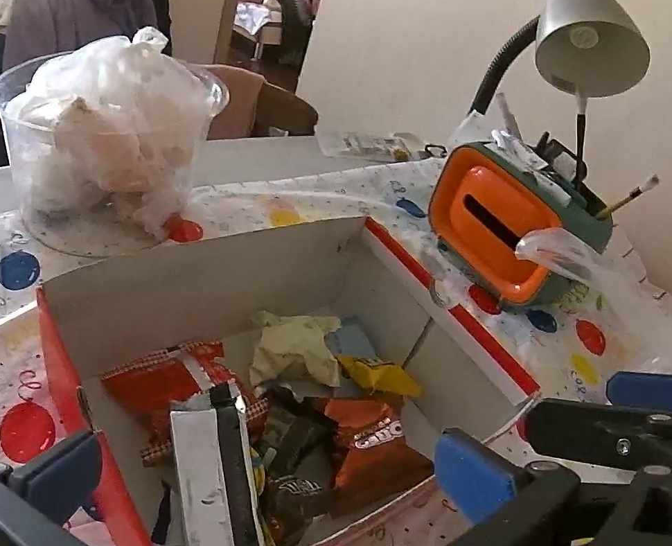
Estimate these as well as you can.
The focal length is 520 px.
Compute the depth of the grey lamp at pixel [587, 36] in camera coordinates. Use centimeters. Number only. 50.3
Measure the straight-line distance from the red-and-white cardboard box at pixel [206, 265] to the yellow pack at pixel [379, 375]. Use centimeters. Number only. 15.5
So how far away from us is the pale crumpled wrapper at pixel [296, 348] in this picture (centimeters)? Number only. 39.2
For this image, determine the depth of the red-and-white cardboard box at pixel [206, 265]. Use centimeters. Number only. 36.8
At what distance from the camera does the yellow pack at pixel [379, 375] appear (centimeters)? Number only. 39.2
Along the viewing direction, how far away is the orange-and-green desk organizer at pixel [511, 223] (centimeters)? Number only. 54.9
What is the range offset of the spot at pixel [264, 427] behind the silver-and-black pack at pixel [215, 486] (centimeters)? Number only. 6.5
